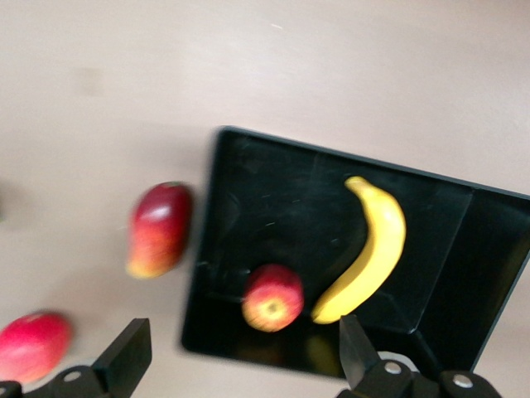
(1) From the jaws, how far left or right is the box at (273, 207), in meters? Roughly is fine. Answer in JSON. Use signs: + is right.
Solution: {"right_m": 0.02}
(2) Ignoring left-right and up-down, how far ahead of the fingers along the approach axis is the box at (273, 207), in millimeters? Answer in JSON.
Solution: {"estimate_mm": 237}
